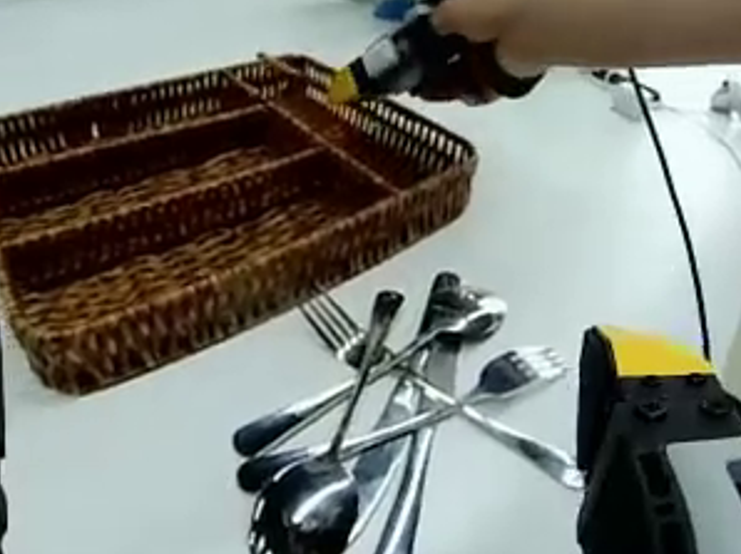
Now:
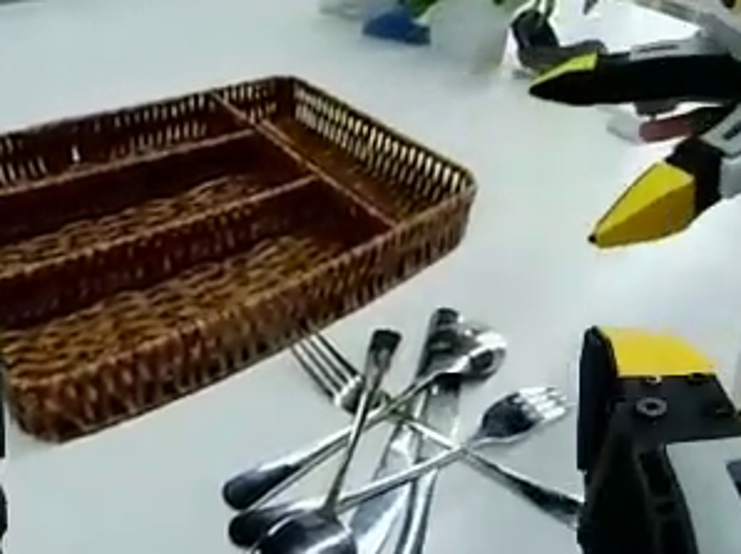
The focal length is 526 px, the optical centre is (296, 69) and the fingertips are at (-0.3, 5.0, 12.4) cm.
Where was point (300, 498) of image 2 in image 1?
[306, 445]
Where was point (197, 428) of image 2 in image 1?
[210, 378]
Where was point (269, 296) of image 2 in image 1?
[279, 256]
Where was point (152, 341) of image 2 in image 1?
[169, 295]
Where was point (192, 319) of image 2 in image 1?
[206, 276]
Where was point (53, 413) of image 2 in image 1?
[75, 365]
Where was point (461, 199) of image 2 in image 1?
[463, 169]
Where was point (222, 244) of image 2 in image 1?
[235, 211]
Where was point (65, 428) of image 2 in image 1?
[86, 381]
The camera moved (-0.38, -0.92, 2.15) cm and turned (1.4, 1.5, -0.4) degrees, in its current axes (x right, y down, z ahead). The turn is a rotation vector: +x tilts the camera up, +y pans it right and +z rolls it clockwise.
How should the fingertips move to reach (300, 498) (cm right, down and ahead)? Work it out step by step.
Same point in image 1: (306, 445)
Lens distortion: too large to triangulate
Depth ≈ 18.5 cm
Right of the camera ≈ 0.2 cm
Down from the camera ≈ 20.0 cm
From the fingertips = (right, down, depth) - fingertips = (0.2, 20.0, 18.5) - (-0.3, 5.0, 12.4) = (0.5, 15.0, 6.1) cm
Between the fingers? no
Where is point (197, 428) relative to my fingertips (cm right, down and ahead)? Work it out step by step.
Same point in image 1: (210, 378)
Lens distortion: too large to triangulate
Depth ≈ 21.8 cm
Right of the camera ≈ -5.0 cm
Down from the camera ≈ 18.2 cm
From the fingertips = (right, down, depth) - fingertips = (-5.0, 18.2, 21.8) - (-0.3, 5.0, 12.4) = (-4.7, 13.2, 9.4) cm
Between the fingers? no
